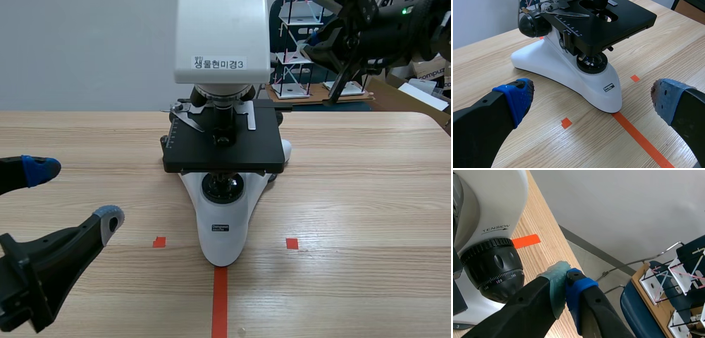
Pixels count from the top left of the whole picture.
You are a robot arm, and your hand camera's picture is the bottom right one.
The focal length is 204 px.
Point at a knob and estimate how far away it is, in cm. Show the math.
Location: (493, 270)
Endpoints: (471, 281), (520, 260)
Span in the image = sqrt((520 - 471)^2 + (281 - 260)^2) = 53 px
True span: about 5.2 cm
Distance = focal length * true span / span in the image = 204 * 5.2 / 53 = 20.0 cm
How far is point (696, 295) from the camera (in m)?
1.128
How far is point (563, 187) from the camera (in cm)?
106.5
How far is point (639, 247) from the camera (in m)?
1.425
